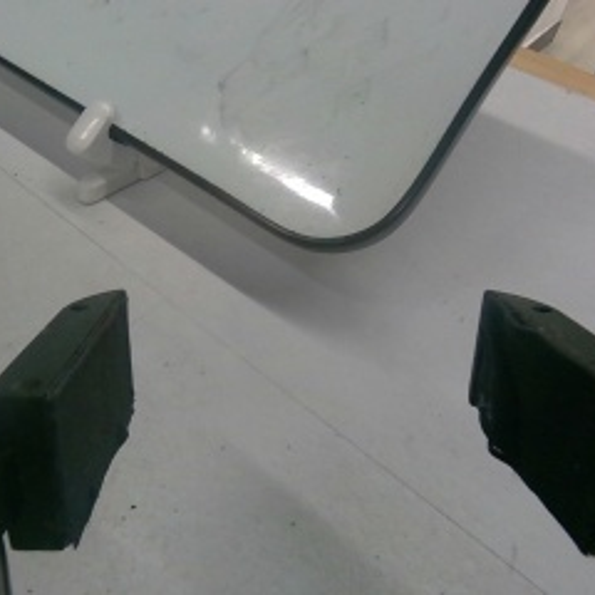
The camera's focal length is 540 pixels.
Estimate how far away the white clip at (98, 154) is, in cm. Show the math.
Physical size ≈ 3.2 cm
Endpoints: (75, 127), (124, 186)
Apparent size = √((124 - 75)² + (186 - 127)²) = 77 px
Depth = focal length × physical size / apparent size = 540 × 3.2 / 77 = 22.4 cm
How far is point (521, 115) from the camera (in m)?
0.311
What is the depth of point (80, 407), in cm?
7.4
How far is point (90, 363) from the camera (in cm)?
7.8
